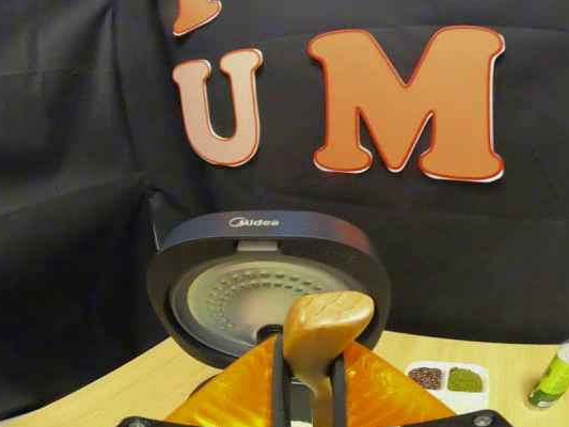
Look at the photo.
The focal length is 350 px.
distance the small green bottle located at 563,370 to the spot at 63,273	114.9 cm
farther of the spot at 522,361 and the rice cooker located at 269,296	The spot at 522,361
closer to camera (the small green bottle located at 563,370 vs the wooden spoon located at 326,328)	The wooden spoon
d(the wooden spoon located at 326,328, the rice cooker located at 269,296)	23.1 cm
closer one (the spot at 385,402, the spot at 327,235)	The spot at 385,402
